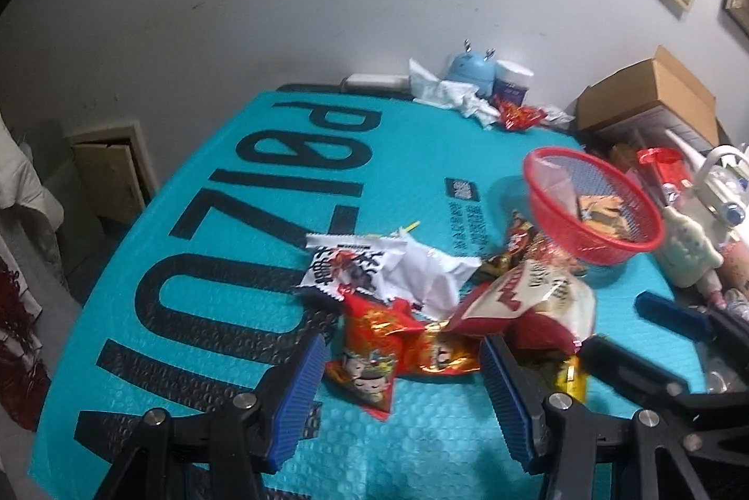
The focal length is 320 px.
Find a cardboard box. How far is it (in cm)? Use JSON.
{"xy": [652, 95], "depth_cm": 34.8}
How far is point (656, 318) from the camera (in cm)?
14.9
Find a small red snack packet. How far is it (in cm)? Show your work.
Position in the image: (378, 331)
Endpoints: (350, 393), (386, 305)
Span in pixels = √((386 − 350)² + (393 − 305)²) = 95 px
Real span ≈ 5.6 cm
Distance = focal length × real span / span in pixels = 320 × 5.6 / 95 = 18.9 cm
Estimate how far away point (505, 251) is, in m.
0.242
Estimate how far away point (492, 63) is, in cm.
48.9
